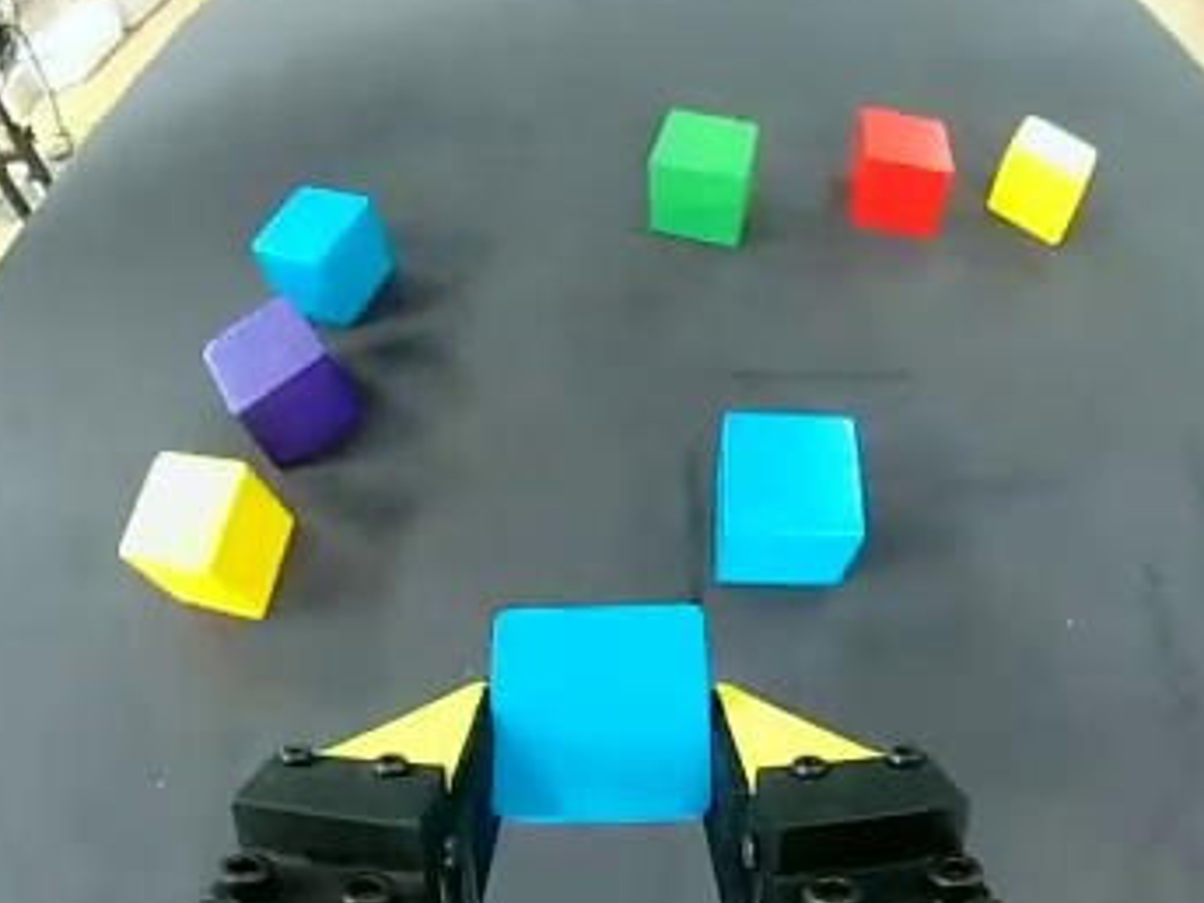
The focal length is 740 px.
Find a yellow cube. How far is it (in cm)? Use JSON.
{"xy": [211, 530], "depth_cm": 15.1}
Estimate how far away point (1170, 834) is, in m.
0.127
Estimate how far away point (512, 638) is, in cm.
10.2
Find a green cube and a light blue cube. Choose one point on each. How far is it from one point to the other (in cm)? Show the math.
Green cube: at (701, 155), depth ≈ 21.6 cm
Light blue cube: at (330, 257), depth ≈ 20.4 cm
Offset in the image plane ≈ 11.6 cm
Depth offset = 21.6 - 20.4 = 1.2 cm
Distance = √(offset in the image plane² + depth offset²) = √(11.6² + 1.2²) = 11.7 cm
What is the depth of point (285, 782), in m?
0.064
